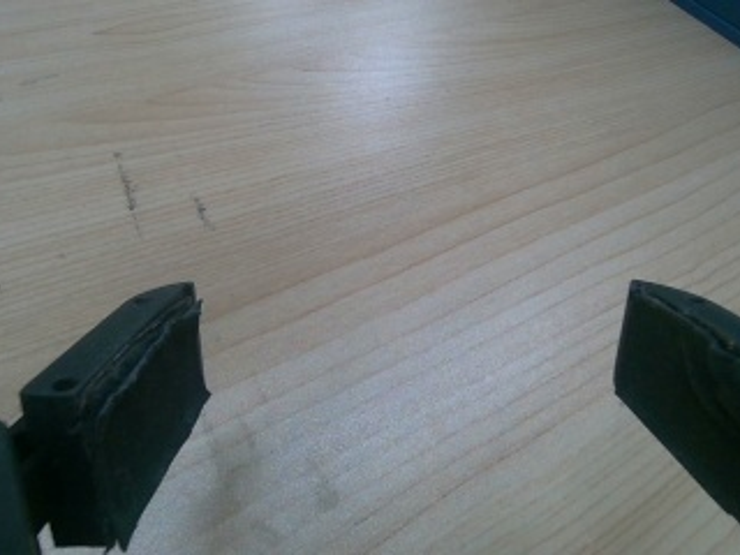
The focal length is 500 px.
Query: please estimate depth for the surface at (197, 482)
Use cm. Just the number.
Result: 12.2
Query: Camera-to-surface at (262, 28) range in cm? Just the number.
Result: 23.3
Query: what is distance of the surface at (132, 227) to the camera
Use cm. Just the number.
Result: 16.1
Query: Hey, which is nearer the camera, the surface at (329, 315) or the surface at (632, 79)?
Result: surface at (329, 315)
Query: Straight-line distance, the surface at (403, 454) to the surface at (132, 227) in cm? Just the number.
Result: 11.1
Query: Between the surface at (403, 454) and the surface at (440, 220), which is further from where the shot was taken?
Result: surface at (440, 220)
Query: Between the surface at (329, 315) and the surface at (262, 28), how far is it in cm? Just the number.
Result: 15.7
